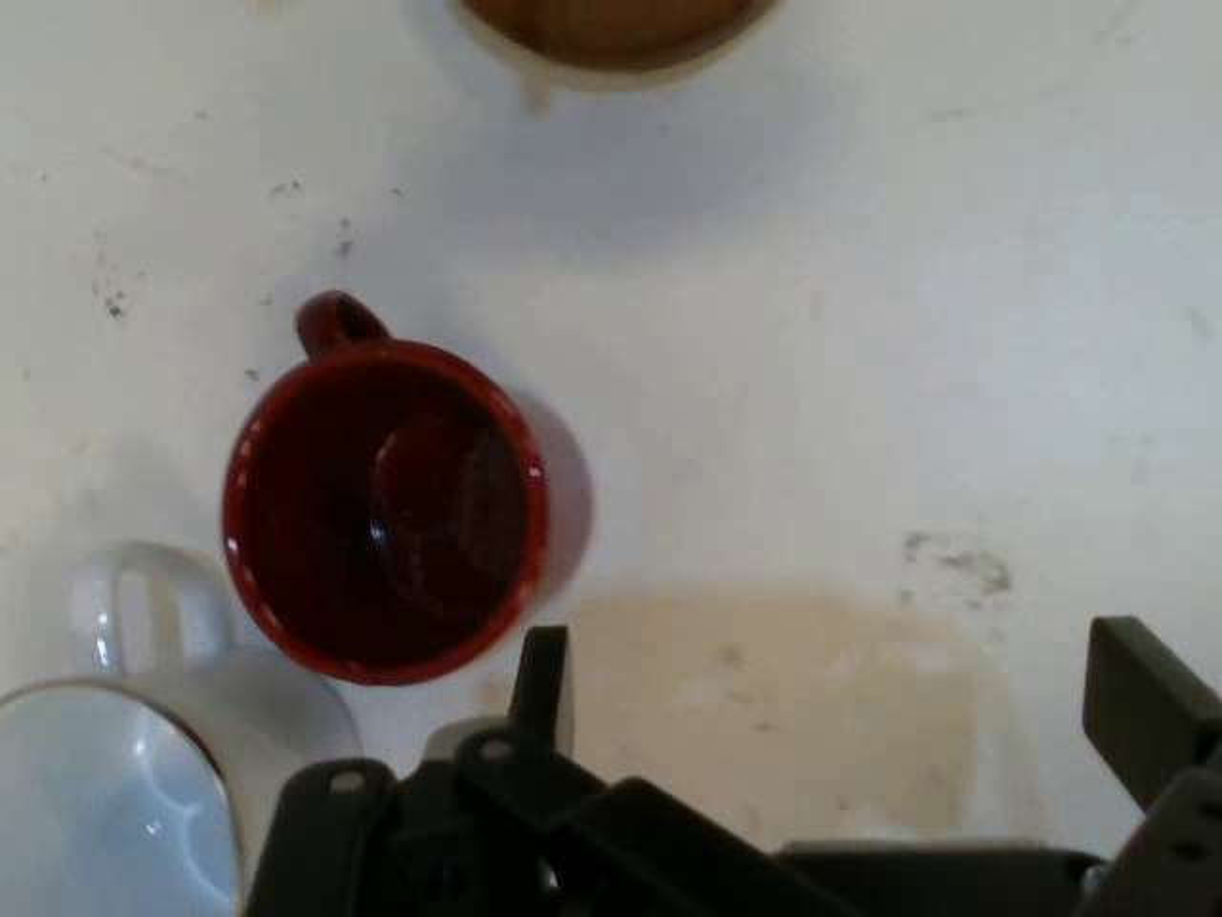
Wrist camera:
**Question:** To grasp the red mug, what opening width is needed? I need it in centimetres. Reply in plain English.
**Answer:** I'd estimate 9.8 centimeters.

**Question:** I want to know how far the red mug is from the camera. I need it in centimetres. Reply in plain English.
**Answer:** I'd estimate 42.5 centimeters.

